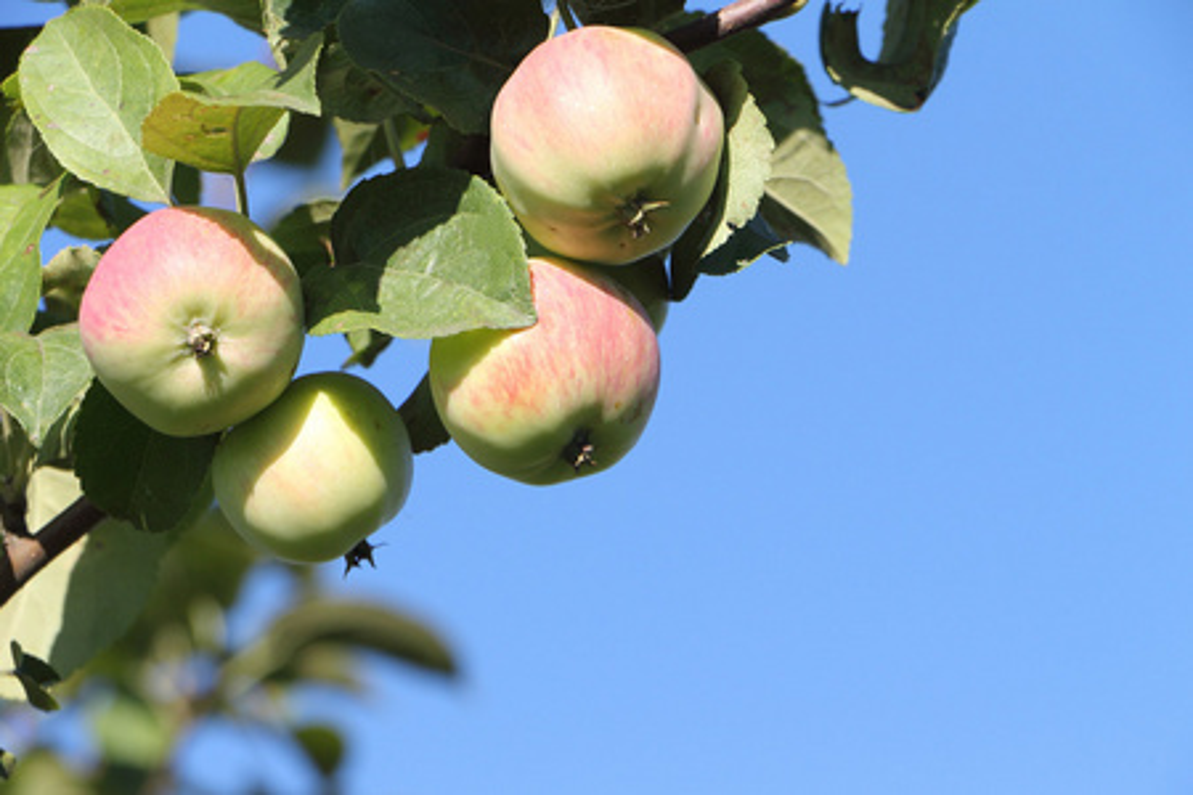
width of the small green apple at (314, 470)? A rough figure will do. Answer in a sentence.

The small green apple at (314, 470) is roughly 6 cm across.

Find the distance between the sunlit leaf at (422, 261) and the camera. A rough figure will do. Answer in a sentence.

The sunlit leaf at (422, 261) has a depth from the camera of 60 cm.

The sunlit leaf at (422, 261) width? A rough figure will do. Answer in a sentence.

The sunlit leaf at (422, 261) has a width of 5 cm.

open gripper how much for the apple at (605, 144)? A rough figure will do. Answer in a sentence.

Width-wise, the apple at (605, 144) comes in at 6 cm.

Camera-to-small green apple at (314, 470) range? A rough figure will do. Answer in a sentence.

Seen from the camera, the small green apple at (314, 470) lies at a depth of 61 cm.

